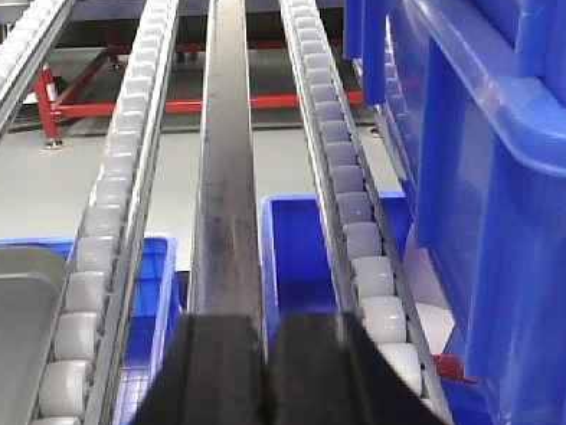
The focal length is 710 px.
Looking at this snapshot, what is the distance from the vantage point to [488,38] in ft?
0.894

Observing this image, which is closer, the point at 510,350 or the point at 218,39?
the point at 510,350

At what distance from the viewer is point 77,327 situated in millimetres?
392

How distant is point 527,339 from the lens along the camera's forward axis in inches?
11.38

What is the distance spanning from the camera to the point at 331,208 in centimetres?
52.4

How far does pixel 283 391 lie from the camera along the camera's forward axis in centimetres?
9.2

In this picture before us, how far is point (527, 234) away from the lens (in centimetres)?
26.4

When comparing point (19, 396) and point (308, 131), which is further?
point (308, 131)

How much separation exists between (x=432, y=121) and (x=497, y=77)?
12.6 centimetres

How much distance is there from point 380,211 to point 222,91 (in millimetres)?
206

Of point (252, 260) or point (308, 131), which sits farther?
point (308, 131)

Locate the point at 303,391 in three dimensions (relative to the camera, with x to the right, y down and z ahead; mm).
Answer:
(2, 22, 92)

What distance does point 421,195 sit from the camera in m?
0.398

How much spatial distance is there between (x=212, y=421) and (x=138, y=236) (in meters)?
0.408

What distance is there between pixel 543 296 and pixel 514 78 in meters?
0.085

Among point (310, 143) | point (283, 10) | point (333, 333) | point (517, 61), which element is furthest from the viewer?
point (283, 10)

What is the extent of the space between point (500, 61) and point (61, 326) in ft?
0.878

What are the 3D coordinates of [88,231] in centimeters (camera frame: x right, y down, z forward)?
(-13.0, 1.3, 47.4)

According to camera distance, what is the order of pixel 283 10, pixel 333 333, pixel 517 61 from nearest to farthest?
pixel 333 333, pixel 517 61, pixel 283 10

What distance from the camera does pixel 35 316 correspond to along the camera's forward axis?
39.1 centimetres

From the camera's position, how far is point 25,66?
0.768m

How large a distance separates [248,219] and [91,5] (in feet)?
2.512

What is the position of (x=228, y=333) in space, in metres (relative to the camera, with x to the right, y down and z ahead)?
(-0.008, 0.018, 0.105)
